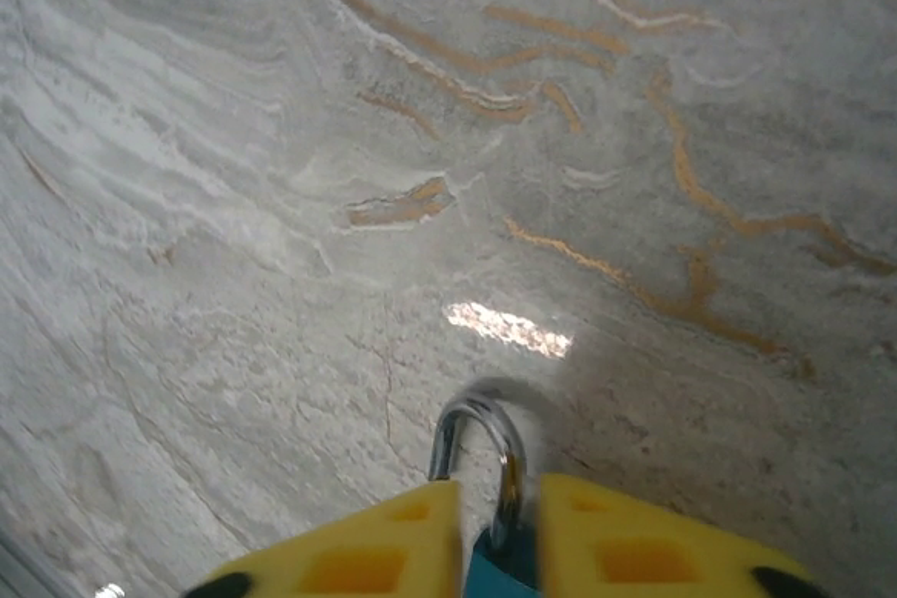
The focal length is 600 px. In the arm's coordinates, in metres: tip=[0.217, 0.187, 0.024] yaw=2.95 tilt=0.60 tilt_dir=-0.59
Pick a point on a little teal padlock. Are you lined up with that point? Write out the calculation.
Little teal padlock: at (499, 592)
Where the gripper would land if lowered straight down: (526, 481)
Gap right in the picture ≈ -0.002 m
Gap up in the picture ≈ -0.018 m
Picture right, in the arm's axes = (cos(yaw), sin(yaw)) = (cos(2.95), sin(2.95)) = (-0.982, 0.190)
Picture up, in the arm's axes = (-sin(yaw), cos(yaw)) = (-0.190, -0.982)
Move = gap right × picture right + gap up × picture up = -0.002 × (-0.982, 0.190) + (-0.018) × (-0.190, -0.982) = (0.005, 0.017) m
Goal = tip + move = (0.217, 0.187) + (0.005, 0.017) = (0.222, 0.204) m
Distance to move = √(0.005² + 0.017²) = 0.018 m
Lined up (within 0.02 m)? 0.018 < 0.02, so yes
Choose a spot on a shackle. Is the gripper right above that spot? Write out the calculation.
Shackle: at (479, 440)
Where the gripper would land if lowered straight down: (526, 481)
Gap right in the picture ≈ -0.011 m
Gap up in the picture ≈ 0.003 m
Picture right, in the arm's axes = (cos(yaw), sin(yaw)) = (cos(2.95), sin(2.95)) = (-0.982, 0.190)
Picture up, in the arm's axes = (-sin(yaw), cos(yaw)) = (-0.190, -0.982)
Move = gap right × picture right + gap up × picture up = -0.011 × (-0.982, 0.190) + 0.003 × (-0.190, -0.982) = (0.010, -0.005) m
Goal = tip + move = (0.217, 0.187) + (0.010, -0.005) = (0.227, 0.182) m
Distance to move = √(0.010² + (-0.005)²) = 0.011 m
Lined up (within 0.02 m)? 0.011 < 0.02, so yes
